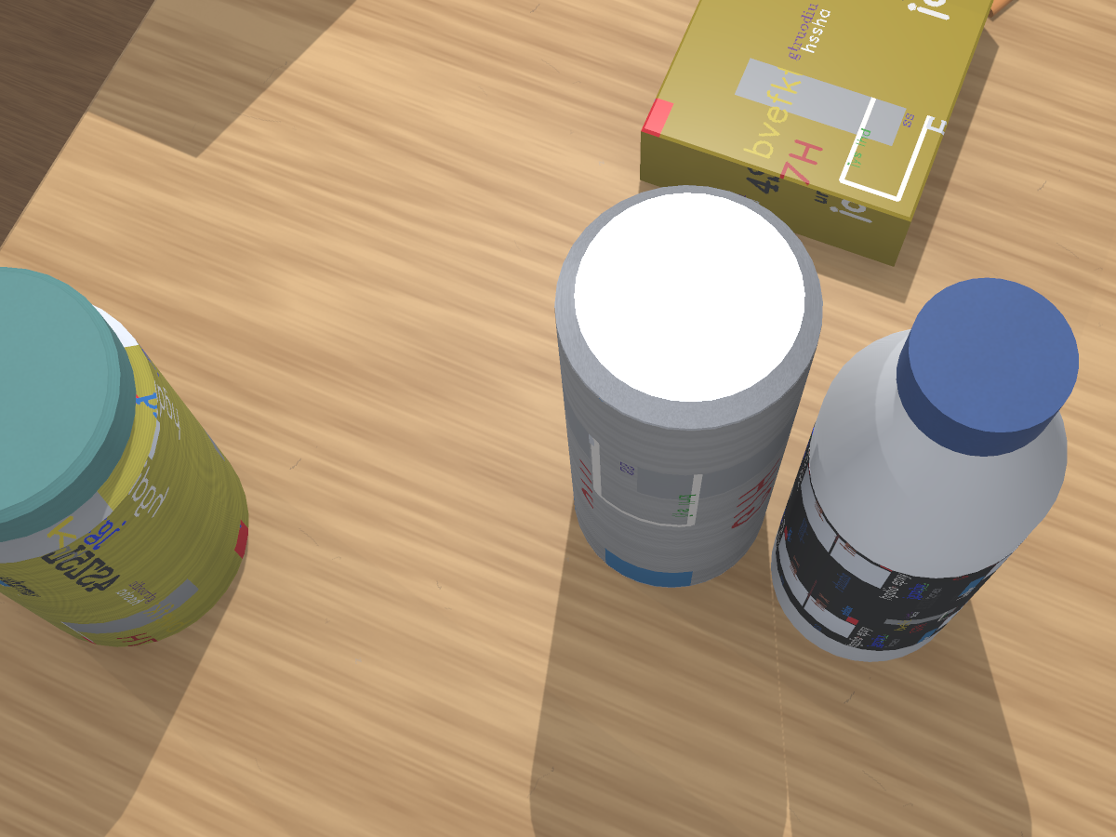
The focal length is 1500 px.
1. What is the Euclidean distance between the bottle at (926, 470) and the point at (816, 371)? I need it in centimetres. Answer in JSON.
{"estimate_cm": 14.7}
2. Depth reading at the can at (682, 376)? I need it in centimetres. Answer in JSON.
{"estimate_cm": 28.7}
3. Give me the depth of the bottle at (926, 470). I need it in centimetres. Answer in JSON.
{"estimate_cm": 28.5}
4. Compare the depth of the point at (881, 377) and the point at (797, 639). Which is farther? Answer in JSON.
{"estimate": "point at (797, 639)"}
